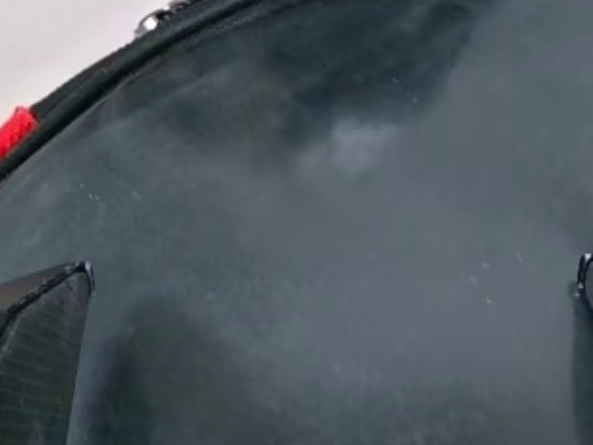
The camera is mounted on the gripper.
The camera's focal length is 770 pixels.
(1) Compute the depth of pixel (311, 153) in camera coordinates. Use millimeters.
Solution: 126 mm
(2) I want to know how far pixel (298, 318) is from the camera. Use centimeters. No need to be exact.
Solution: 11 cm
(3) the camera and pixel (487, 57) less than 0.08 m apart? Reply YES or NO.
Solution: NO
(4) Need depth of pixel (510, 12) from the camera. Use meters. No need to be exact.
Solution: 0.14 m
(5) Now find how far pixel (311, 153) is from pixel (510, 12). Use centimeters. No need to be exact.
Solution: 5 cm
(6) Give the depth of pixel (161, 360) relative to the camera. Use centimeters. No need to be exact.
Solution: 11 cm
